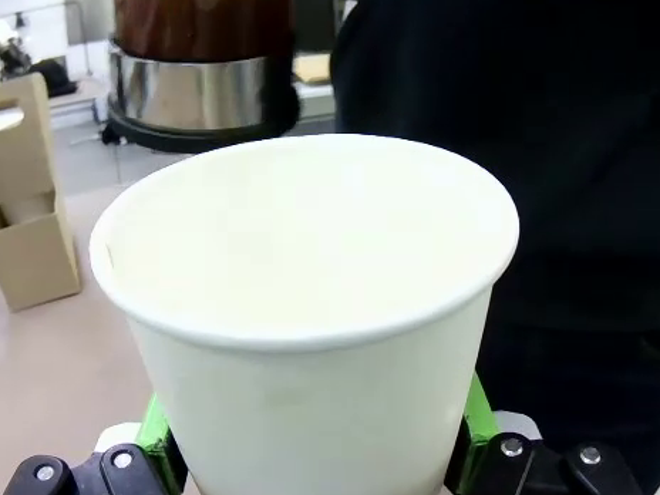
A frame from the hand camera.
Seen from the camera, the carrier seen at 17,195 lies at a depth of 0.514 m.
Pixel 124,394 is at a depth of 0.368 m.
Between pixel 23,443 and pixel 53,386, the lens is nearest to pixel 23,443.
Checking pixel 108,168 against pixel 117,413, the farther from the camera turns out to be pixel 108,168.
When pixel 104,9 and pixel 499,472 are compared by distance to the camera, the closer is pixel 499,472.
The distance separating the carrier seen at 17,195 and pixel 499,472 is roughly 0.581 m.
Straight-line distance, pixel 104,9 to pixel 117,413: 6.257 m.
